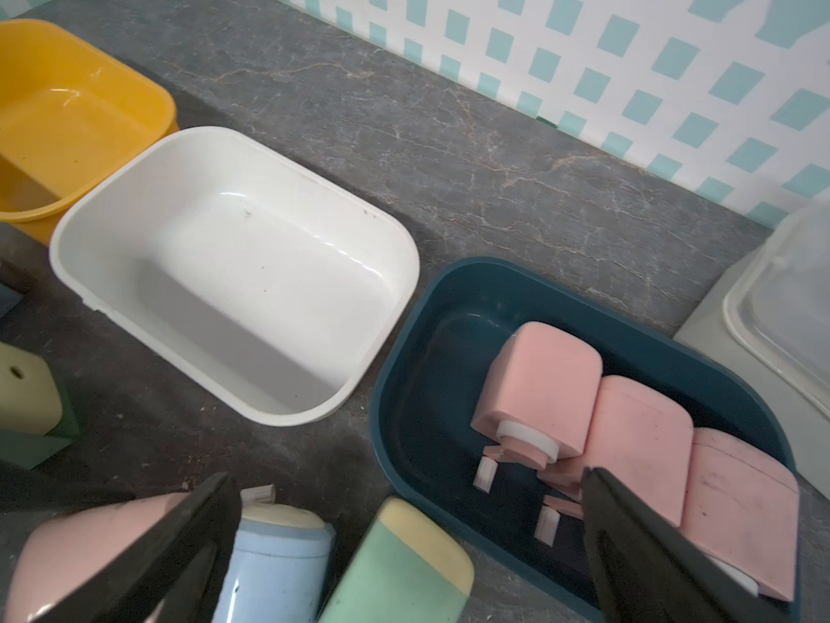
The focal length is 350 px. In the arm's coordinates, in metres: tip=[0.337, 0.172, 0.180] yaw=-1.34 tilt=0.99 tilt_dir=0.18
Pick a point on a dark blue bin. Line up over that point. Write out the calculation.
Dark blue bin: pixel (454, 281)
Where the gripper would land: (393, 508)
Error right in the image ≈ 0.043 m
Error up in the image ≈ 0.144 m
Image right, in the arm's axes = (cos(yaw), sin(yaw)) = (cos(-1.34), sin(-1.34)) = (0.229, -0.973)
Image up, in the arm's axes = (-sin(yaw), cos(yaw)) = (0.973, 0.229)
Move = error right · image right + error up · image up = 0.043 · (0.229, -0.973) + 0.144 · (0.973, 0.229) = (0.150, -0.009) m
Target = tip + move = (0.337, 0.172) + (0.150, -0.009) = (0.487, 0.163) m
Length of the move = √(0.150² + (-0.009)²) = 0.150 m
Lined up before moving (within 0.02 m)? 0.150 ≥ 0.02, so no
